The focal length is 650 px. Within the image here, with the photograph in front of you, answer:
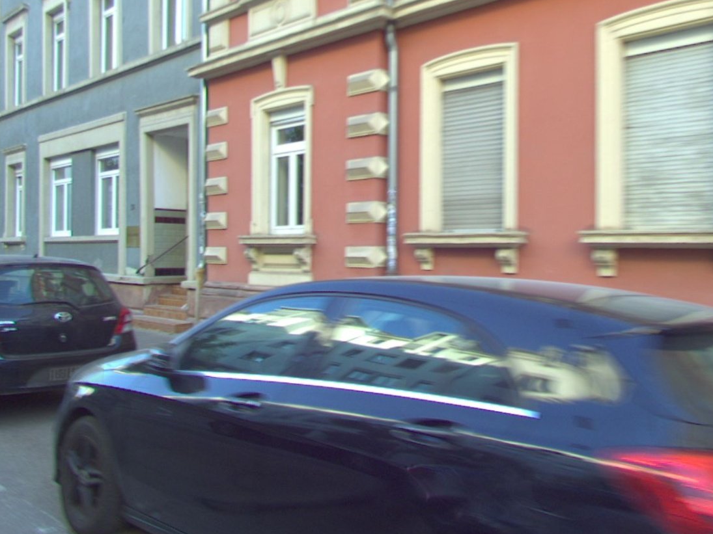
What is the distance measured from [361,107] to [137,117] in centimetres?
610

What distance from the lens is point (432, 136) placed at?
7.61 meters

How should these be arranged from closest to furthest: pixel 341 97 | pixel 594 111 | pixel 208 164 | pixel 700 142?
pixel 700 142, pixel 594 111, pixel 341 97, pixel 208 164

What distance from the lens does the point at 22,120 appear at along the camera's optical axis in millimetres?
16761

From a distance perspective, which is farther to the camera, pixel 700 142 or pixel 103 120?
pixel 103 120

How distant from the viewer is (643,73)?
19.5 ft

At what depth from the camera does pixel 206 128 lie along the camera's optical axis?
10.8 metres

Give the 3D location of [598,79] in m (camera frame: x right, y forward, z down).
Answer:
(2.36, 6.11, -1.78)

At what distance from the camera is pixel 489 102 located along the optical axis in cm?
716

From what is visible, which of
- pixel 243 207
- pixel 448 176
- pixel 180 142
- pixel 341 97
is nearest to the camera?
pixel 448 176

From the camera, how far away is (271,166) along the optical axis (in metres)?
9.72

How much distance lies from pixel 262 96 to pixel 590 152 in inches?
203

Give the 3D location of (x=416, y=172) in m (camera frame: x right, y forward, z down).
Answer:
(0.73, 7.76, -1.11)

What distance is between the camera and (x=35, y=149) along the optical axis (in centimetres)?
1627

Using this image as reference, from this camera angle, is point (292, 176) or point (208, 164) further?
point (208, 164)

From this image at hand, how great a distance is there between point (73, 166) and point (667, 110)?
14584mm

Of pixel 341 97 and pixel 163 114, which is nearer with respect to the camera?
pixel 341 97

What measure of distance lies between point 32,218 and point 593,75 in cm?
1452

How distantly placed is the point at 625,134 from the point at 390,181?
283 cm

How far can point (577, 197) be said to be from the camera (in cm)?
629

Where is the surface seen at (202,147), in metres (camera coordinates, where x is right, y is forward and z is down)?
(-2.50, 10.81, -1.91)

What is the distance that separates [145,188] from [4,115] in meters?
7.90

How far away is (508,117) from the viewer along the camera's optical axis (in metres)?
6.85
